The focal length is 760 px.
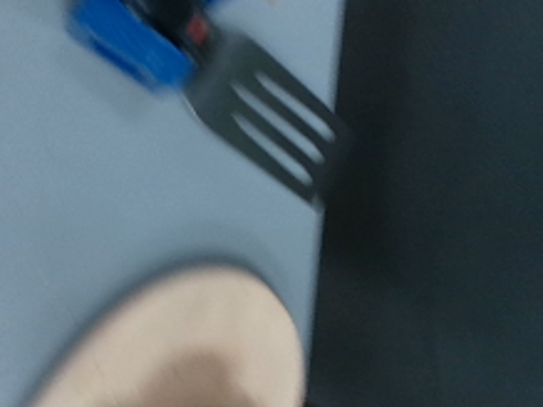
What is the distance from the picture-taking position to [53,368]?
0.299 m

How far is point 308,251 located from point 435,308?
16.6 cm

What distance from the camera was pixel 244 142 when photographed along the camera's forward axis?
0.327 meters

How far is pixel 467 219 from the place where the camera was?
473 mm

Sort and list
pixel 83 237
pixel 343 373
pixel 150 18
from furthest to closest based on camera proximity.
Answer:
1. pixel 343 373
2. pixel 83 237
3. pixel 150 18

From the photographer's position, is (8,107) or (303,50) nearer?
(8,107)

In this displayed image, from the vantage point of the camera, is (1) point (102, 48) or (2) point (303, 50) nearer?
(1) point (102, 48)

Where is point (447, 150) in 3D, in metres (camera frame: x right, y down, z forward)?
(0.113, -0.034, 0.489)

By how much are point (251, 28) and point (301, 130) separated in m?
0.052

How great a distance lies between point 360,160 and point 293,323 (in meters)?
0.238

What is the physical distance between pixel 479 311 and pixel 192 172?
0.753 ft

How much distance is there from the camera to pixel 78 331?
30.2 cm

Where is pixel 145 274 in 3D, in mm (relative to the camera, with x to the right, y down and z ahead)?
(-52, 29, 314)

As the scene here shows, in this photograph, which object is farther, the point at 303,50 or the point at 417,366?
the point at 417,366

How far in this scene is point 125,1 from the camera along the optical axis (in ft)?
0.790

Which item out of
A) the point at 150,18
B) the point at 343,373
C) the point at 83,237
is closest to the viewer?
the point at 150,18

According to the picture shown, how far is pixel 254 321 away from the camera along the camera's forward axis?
1.073 feet

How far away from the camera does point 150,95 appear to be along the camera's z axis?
0.300 meters

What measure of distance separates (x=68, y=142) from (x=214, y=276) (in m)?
0.080

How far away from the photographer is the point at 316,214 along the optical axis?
35.9 cm

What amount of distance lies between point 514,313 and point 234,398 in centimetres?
19.5

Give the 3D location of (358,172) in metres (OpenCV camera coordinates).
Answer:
(0.064, -0.023, 0.557)

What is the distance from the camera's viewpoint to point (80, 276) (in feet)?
0.980
